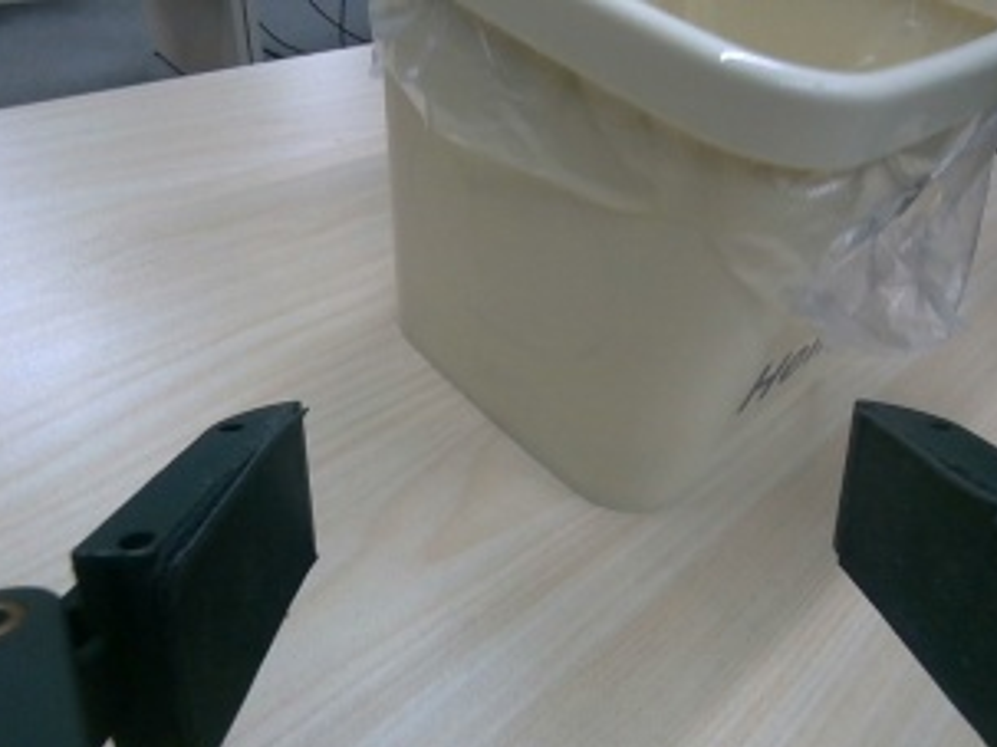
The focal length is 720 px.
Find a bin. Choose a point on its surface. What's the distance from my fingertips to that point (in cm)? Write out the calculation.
Where the fingertips would meet: pixel (584, 442), depth ≈ 11.4 cm
Bin: pixel (616, 310), depth ≈ 18.9 cm
Ahead = object depth − fingertip depth = 18.9 − 11.4 = 7.5 cm
Right of the fingertips ≈ 1.5 cm
Down from the fingertips ≈ -3.0 cm
Distance = √(ahead² + right² + down²) = √(7.5² + 1.5² + (-3.0)²) = 8.2 cm
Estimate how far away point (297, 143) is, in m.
0.391
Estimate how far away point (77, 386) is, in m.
0.249
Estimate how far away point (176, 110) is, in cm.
40.0
